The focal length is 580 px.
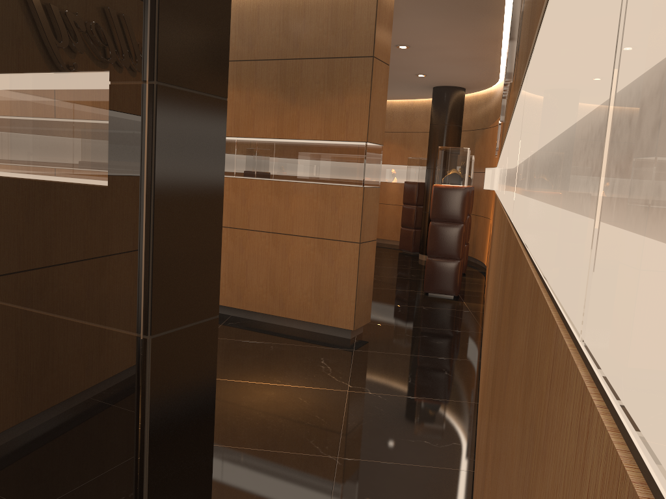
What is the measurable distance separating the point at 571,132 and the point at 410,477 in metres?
2.84

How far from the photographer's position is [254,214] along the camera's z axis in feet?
19.0

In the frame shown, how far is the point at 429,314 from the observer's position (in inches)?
265

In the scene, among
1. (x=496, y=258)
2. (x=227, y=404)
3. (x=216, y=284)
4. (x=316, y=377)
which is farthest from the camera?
(x=316, y=377)

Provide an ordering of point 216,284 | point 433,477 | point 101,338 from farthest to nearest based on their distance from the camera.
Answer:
point 433,477 > point 216,284 > point 101,338

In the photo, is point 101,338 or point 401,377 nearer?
point 101,338

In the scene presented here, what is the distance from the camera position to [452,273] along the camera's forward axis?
769 cm

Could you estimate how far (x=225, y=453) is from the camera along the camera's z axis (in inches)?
124

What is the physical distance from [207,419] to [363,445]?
125 cm

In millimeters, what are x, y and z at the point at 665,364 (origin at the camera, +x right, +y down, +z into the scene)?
(112, 39, 194)

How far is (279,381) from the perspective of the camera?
428cm

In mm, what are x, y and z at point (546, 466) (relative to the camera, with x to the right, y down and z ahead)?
(152, 154, 409)

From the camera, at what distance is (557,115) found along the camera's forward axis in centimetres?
62

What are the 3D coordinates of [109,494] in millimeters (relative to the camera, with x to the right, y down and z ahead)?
(-751, 826, 1940)

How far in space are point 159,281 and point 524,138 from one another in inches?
52.6

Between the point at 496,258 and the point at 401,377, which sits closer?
the point at 496,258

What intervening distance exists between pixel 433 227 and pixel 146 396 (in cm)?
604

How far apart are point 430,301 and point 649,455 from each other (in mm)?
7341

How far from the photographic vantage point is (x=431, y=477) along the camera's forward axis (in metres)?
3.03

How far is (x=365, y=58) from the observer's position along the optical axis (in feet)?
16.8

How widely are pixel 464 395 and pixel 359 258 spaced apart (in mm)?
1647

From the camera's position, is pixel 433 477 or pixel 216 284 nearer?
pixel 216 284

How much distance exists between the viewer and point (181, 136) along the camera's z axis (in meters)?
2.06
